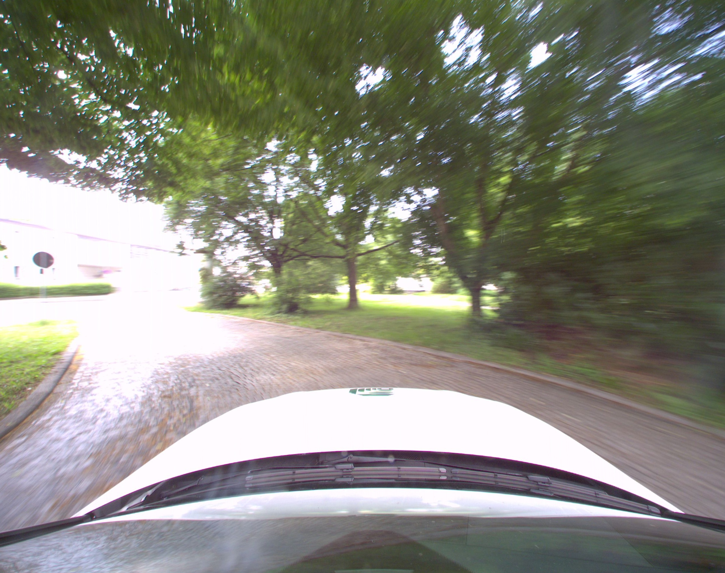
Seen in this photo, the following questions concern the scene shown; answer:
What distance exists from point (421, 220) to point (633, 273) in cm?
484

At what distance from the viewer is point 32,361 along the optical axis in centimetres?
551

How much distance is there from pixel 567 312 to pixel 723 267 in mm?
1684

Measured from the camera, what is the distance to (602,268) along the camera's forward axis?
4.27 m

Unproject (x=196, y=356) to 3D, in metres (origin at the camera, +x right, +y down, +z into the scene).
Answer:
(-3.73, 1.55, 5.91)

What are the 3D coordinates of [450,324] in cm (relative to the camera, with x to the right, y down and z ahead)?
(291, 138, 952)

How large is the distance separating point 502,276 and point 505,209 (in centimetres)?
150

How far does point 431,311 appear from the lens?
1504 centimetres

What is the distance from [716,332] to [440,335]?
4644 millimetres

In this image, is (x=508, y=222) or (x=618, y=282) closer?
(x=618, y=282)

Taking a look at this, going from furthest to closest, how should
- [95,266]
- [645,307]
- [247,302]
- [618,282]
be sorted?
1. [95,266]
2. [247,302]
3. [618,282]
4. [645,307]

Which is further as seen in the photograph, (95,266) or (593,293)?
(95,266)

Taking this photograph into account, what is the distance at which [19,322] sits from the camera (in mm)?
11056

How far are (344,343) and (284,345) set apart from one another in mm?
1503

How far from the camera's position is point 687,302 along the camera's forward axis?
3348 mm

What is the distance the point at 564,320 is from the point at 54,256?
1583 centimetres

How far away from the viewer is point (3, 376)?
14.8 feet

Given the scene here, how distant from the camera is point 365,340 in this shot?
23.9ft

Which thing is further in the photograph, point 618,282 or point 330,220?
point 330,220

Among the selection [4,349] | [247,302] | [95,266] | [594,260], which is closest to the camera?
[594,260]

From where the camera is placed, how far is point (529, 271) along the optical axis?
565cm

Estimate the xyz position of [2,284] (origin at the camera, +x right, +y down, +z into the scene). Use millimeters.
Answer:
(-30684, -66, 22833)

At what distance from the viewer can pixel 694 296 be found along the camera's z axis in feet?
11.4
